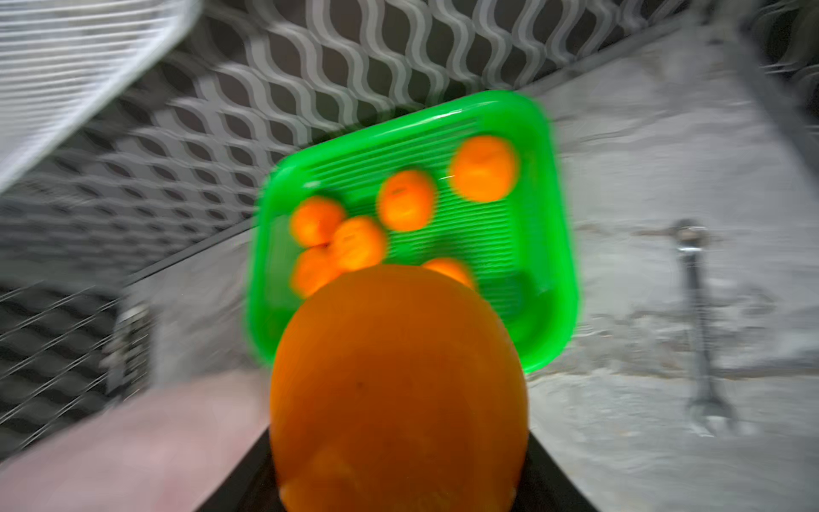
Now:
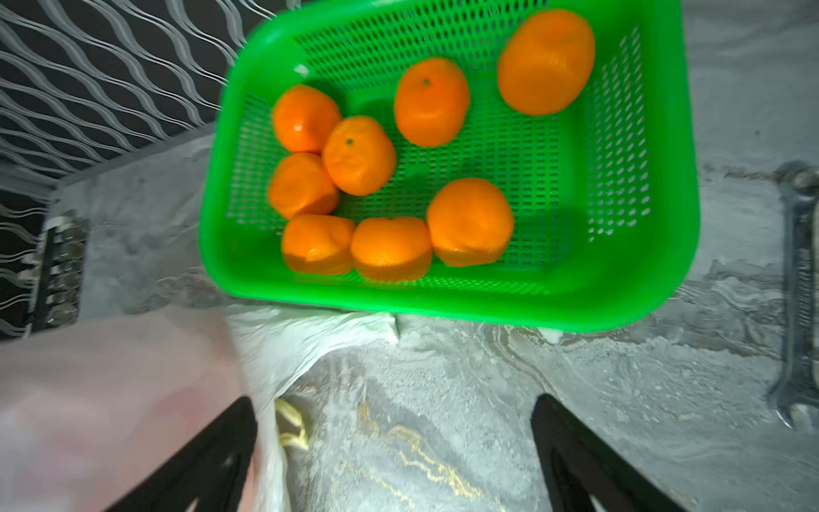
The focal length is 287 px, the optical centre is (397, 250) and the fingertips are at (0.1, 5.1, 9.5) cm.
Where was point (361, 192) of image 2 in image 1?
[360, 272]
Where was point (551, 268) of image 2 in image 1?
[512, 319]
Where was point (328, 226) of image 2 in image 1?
[336, 304]
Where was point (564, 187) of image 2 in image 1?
[516, 253]
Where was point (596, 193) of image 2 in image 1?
[533, 257]
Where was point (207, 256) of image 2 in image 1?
[250, 332]
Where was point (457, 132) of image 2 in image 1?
[430, 218]
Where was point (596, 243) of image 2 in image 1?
[538, 297]
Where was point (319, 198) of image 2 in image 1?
[329, 281]
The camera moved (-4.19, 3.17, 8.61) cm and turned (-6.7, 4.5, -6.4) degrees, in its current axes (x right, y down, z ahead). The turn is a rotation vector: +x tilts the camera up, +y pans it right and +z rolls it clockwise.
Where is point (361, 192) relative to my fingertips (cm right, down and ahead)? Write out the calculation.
Match in image 1: (360, 272)
Lens distortion: small, but non-square pixels can throw off triangulation
Depth by eye: about 30.0 cm
Right of the camera: about -3.8 cm
Down from the camera: about -5.7 cm
From the fingertips = (right, down, depth) - fingertips = (-3.8, -5.7, 30.0) - (0.1, 5.1, 9.5) = (-3.9, -10.8, 20.5) cm
Would closing now pinch that exact spot? no
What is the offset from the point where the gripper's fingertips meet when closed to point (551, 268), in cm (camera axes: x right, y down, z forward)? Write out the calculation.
Match in image 1: (512, 319)
Lens distortion: small
With the camera's turn undone = (512, 319) rotated by (6.7, -4.5, 6.4) degrees = (478, 293)
Parallax in x = 478 - 551 = -73 px
Pixels from centre = 478 - 397 = 81 px
Depth = (focal length * move right - pixels from centre * move ahead) / parallax = (287 * (-4.19) - 81 * 8.61) / (-73) = (-1202.53 - 697.41) / (-73) = -1899.94 / (-73) = 26.0 cm
Right of the camera = (x - centre x) * depth / focal length = (551 - 397) * 26.0 / 287 = 14.0 cm
Down from the camera = (y - centre y) * depth / focal length = (268 - 250) * 26.0 / 287 = 1.6 cm
From the fingertips = (right, down, depth) - fingertips = (14.0, 1.6, 26.0) - (0.1, 5.1, 9.5) = (13.9, -3.5, 16.5) cm
Would closing now pinch that exact spot? no
